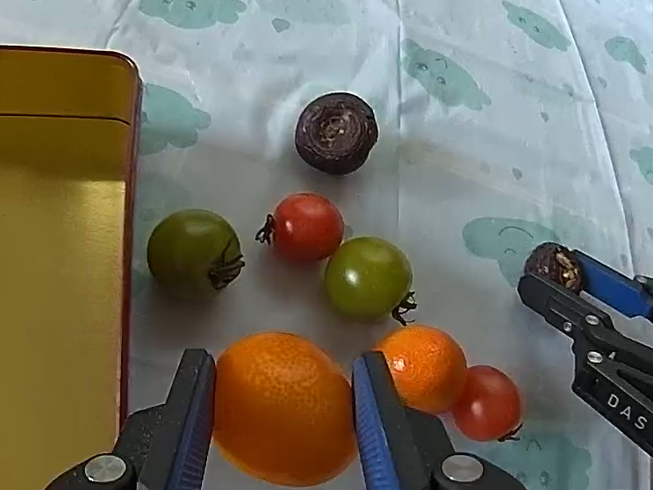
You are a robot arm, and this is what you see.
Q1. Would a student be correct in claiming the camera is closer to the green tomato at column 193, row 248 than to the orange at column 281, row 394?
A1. No.

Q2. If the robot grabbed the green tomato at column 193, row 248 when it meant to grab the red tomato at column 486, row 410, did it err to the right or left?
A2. Left.

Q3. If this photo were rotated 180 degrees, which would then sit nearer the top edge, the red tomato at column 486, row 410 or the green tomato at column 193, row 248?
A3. The red tomato.

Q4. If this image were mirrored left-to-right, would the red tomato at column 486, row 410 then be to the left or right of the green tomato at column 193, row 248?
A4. Left.

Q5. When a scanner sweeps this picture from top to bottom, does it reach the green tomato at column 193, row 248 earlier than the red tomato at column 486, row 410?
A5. Yes.

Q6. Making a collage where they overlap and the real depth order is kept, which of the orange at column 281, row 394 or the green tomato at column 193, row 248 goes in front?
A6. The orange.

